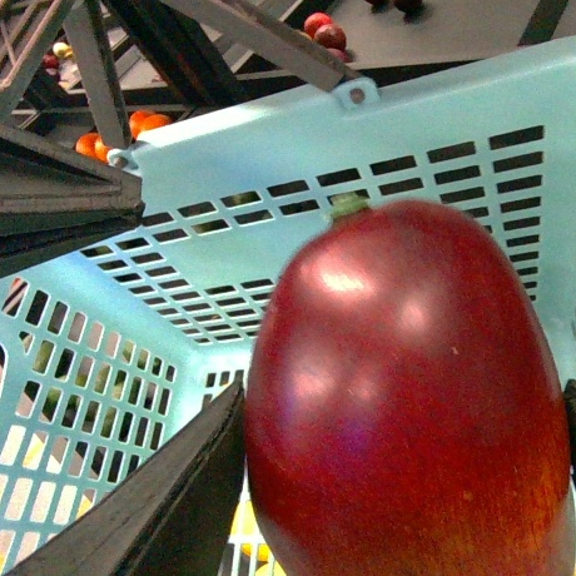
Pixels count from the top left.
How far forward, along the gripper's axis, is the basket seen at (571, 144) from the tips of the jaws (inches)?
Something like 6.0 in.
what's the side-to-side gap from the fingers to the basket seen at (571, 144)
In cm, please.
That's 9.1 cm right.
